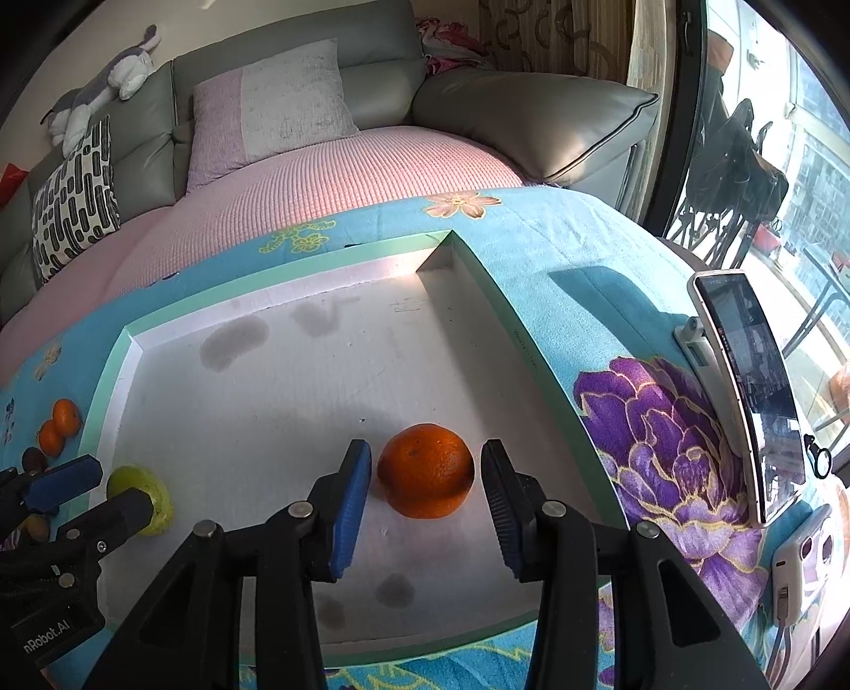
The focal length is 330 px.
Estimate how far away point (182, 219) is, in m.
0.396
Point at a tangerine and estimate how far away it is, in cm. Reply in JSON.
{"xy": [426, 468], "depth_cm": 11.2}
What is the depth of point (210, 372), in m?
0.190
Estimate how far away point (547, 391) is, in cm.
14.6
